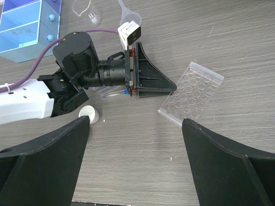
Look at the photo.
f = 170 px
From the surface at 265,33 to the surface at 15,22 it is 728 millimetres.
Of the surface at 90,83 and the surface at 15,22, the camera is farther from the surface at 15,22.
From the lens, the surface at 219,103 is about 359 millimetres away.
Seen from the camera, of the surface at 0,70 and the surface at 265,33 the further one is the surface at 0,70.
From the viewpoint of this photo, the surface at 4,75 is 571 millimetres away.
